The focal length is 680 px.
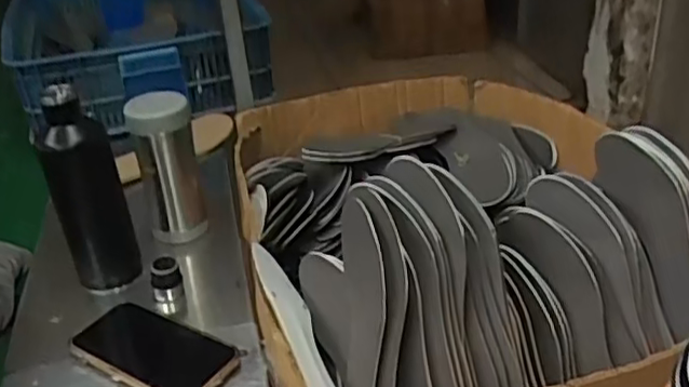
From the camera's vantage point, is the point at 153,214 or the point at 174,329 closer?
the point at 174,329

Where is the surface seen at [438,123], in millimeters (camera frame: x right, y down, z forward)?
(134, -99, 960)

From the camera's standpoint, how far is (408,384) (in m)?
0.603

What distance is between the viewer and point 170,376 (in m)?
0.672

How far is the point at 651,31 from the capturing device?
7.835 feet

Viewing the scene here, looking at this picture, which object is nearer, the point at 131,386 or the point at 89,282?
the point at 131,386

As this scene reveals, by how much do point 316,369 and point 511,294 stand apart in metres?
0.204

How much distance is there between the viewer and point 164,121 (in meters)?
0.744

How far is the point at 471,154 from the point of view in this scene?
92.4 cm

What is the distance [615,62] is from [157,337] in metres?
2.133

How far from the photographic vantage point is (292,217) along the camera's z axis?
84.1 cm

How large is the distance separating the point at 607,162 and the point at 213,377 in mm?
454

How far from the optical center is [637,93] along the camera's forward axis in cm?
238.5

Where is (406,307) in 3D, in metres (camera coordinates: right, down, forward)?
(0.054, 0.098, 0.585)

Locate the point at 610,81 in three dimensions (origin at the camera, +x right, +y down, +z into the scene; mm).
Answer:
(940, -395, 2392)

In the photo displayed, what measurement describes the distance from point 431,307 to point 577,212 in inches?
7.45

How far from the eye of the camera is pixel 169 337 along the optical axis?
0.672 m

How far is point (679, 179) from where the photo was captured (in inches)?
26.14

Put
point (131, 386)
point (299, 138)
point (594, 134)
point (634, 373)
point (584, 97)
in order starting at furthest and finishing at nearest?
point (584, 97) > point (299, 138) > point (594, 134) > point (131, 386) > point (634, 373)

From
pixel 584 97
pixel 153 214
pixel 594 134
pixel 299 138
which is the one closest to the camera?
pixel 153 214

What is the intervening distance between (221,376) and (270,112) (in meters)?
0.505

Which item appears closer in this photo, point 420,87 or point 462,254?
point 462,254

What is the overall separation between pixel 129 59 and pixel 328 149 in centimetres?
36.8
